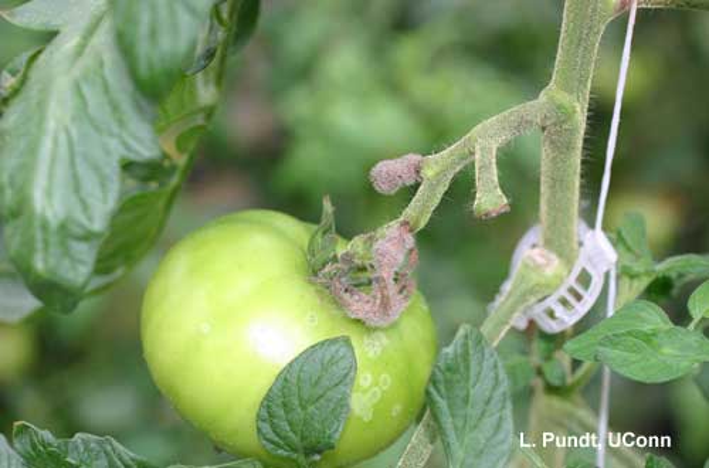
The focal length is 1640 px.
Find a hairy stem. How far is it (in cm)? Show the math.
Location: (465, 153)
Opposite edges: (402, 216), (546, 99)
Apparent size = √((546 − 402)² + (216 − 99)²) = 186 px
Real size ≈ 4.3 cm
Distance from the camera = focal length × real size ÷ apparent size = 1640 × 4.3 ÷ 186 = 37.9 cm
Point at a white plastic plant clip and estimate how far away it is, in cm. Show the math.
Location: (573, 284)
Opposite edges: (521, 329), (606, 237)
Apparent size = √((606 − 521)² + (329 − 237)²) = 125 px
Real size ≈ 3.2 cm
Distance from the camera = focal length × real size ÷ apparent size = 1640 × 3.2 ÷ 125 = 42.0 cm
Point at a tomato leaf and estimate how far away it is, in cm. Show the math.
Location: (618, 325)
Opposite edges: (565, 351), (661, 309)
Apparent size = √((661 − 565)² + (351 − 309)²) = 105 px
Real size ≈ 2.4 cm
Distance from the camera = focal length × real size ÷ apparent size = 1640 × 2.4 ÷ 105 = 37.5 cm
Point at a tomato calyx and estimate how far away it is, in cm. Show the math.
Location: (366, 270)
Opposite edges: (314, 233), (410, 299)
Apparent size = √((410 − 314)² + (299 − 233)²) = 116 px
Real size ≈ 2.8 cm
Distance from the camera = focal length × real size ÷ apparent size = 1640 × 2.8 ÷ 116 = 39.6 cm
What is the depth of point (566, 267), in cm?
41.1
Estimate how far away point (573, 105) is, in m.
0.381
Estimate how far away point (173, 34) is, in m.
0.338
